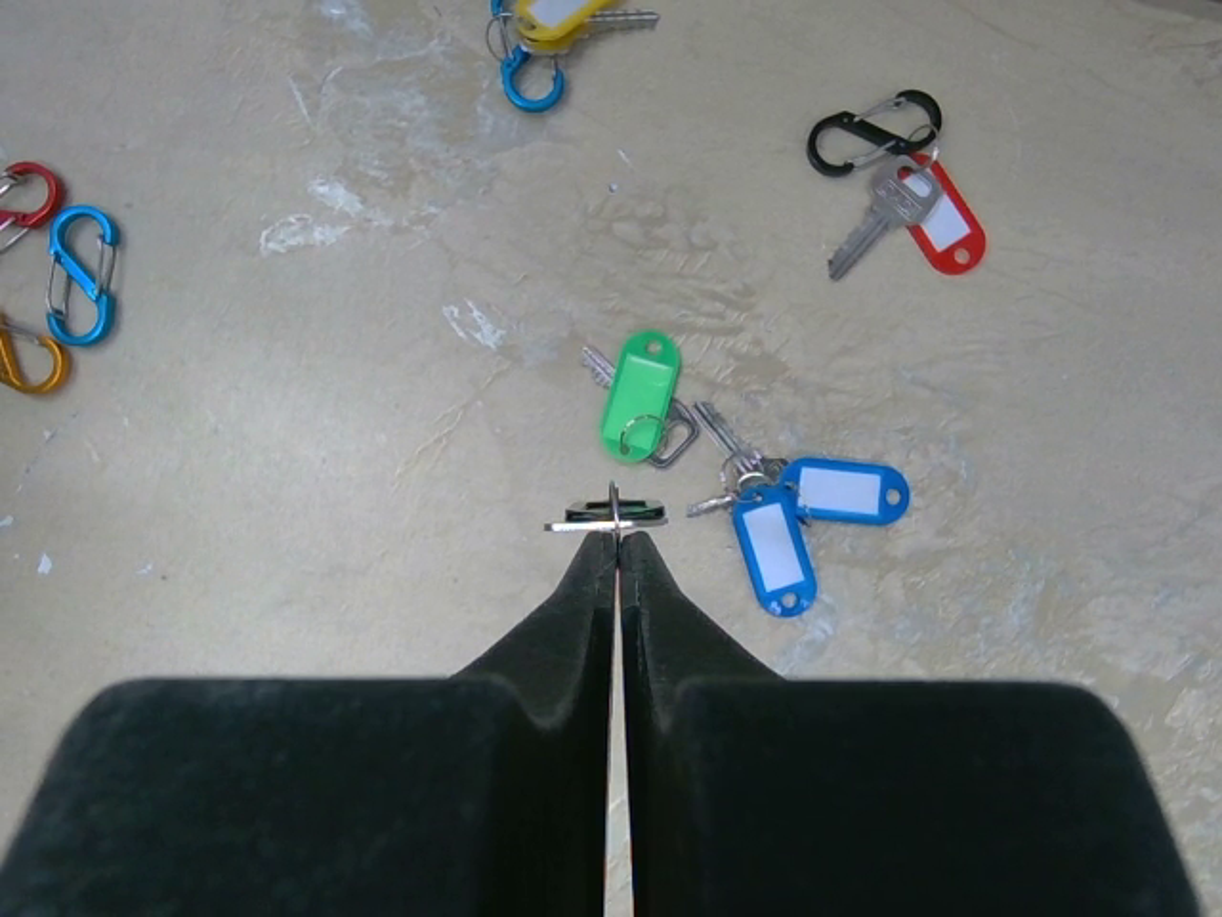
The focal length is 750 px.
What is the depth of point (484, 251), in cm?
27.8
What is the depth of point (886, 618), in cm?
27.5
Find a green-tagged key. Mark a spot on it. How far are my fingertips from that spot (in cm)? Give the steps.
Where the fingertips would meet: at (618, 548), depth ≈ 15.0 cm
Green-tagged key: at (646, 367), depth ≈ 27.3 cm
Ahead = object depth - fingertip depth = 27.3 - 15.0 = 12.3 cm
Right of the fingertips ≈ 0.9 cm
Down from the fingertips ≈ -5.2 cm
Distance = √(ahead² + right² + down²) = √(12.3² + 0.9² + (-5.2)²) = 13.4 cm
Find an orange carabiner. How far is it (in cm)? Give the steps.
Position in the image: (10, 371)
Edges: (14, 389), (39, 335)
Apparent size = √((39 - 14)² + (389 - 335)²) = 60 px
True size ≈ 2.2 cm
Depth = focal length × true size / apparent size = 750 × 2.2 / 60 = 27.5 cm
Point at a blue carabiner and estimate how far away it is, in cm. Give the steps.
Position in the image: (96, 285)
Edges: (78, 345), (85, 206)
Apparent size = √((85 - 78)² + (345 - 206)²) = 139 px
True size ≈ 5.2 cm
Depth = focal length × true size / apparent size = 750 × 5.2 / 139 = 28.1 cm
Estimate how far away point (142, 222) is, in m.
0.28
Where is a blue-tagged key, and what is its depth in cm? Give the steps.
Position in the image: (766, 511)
Edges: (758, 485), (791, 615)
Apparent size = √((791 - 758)² + (615 - 485)²) = 134 px
True size ≈ 4.9 cm
Depth = focal length × true size / apparent size = 750 × 4.9 / 134 = 27.4 cm
